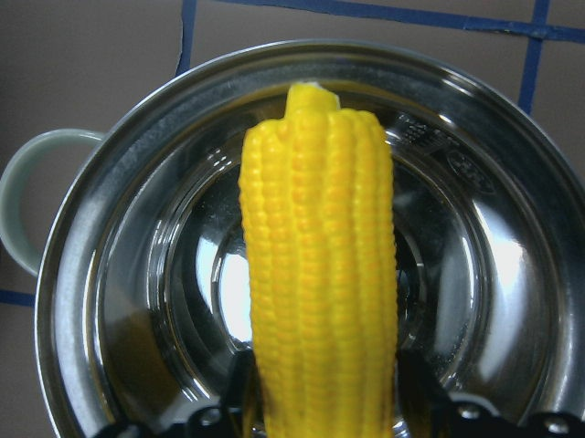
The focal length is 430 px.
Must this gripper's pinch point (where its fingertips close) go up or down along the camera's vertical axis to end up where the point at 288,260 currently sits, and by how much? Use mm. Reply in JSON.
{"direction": "up", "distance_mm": 44}

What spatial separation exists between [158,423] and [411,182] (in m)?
0.169

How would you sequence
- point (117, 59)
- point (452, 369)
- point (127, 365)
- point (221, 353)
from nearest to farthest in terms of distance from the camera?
point (127, 365)
point (452, 369)
point (221, 353)
point (117, 59)

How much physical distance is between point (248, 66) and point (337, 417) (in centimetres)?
13.5

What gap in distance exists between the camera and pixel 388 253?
147mm

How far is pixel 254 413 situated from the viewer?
142 mm

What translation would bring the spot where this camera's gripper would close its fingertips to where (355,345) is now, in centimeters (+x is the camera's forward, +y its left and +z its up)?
(-2.1, -0.8, 1.6)

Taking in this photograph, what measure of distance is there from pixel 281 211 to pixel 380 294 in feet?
0.143

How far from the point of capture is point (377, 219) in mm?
143

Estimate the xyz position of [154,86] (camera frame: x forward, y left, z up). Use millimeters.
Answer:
(294, 97, 92)

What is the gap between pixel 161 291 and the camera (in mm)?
224

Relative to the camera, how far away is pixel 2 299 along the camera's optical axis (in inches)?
12.19

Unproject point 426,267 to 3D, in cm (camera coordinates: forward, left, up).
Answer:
(24.6, -7.6, -2.8)

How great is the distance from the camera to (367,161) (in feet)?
0.461

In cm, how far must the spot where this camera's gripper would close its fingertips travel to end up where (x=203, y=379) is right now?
9.6

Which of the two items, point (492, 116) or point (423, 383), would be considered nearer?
point (423, 383)

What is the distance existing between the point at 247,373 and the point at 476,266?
13.9 centimetres

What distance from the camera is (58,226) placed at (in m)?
0.170

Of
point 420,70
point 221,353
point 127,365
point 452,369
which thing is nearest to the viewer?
point 420,70

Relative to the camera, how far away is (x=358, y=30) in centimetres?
29.6

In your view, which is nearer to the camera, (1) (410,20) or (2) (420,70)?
(2) (420,70)

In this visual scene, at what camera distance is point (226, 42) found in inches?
11.77

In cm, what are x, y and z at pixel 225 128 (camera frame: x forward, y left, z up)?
(18.8, 3.0, 4.0)

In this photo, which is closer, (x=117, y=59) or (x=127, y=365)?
(x=127, y=365)

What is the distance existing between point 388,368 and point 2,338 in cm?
29.9

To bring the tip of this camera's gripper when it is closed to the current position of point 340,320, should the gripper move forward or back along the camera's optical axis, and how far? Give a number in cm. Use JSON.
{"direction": "back", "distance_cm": 2.2}

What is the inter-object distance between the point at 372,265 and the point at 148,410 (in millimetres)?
126
